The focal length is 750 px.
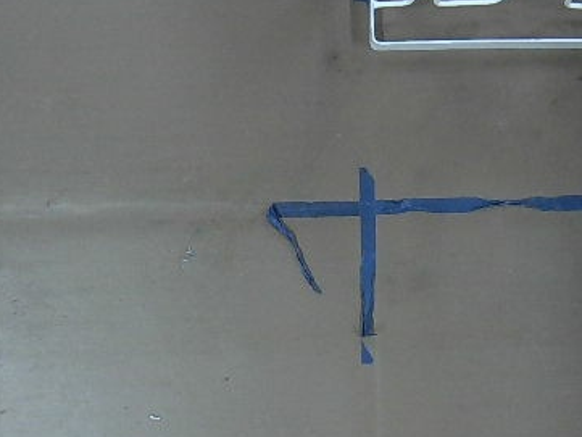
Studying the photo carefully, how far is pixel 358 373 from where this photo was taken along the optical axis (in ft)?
1.58

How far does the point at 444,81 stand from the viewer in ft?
1.63

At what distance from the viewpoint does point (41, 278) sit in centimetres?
49.0

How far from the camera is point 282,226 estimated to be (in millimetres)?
490

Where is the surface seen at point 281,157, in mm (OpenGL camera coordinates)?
(-6, 40, -494)

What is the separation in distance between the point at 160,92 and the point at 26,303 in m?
0.16

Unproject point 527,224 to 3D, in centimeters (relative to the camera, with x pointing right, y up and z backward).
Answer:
(15.5, -0.4, -48.8)

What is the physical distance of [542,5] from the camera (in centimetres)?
49.9

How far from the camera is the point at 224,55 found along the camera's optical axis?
0.50m

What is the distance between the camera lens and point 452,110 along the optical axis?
1.623 feet

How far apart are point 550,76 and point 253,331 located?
25.5cm

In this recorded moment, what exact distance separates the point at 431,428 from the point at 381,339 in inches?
2.61

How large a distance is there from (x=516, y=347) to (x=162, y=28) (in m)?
0.31

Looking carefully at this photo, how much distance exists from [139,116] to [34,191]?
0.08 metres

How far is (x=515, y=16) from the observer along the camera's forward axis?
0.50 meters

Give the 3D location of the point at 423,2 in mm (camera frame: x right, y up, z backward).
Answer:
(86, 140, -500)

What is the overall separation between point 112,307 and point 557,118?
0.32m

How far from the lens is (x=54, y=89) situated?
49.9 cm
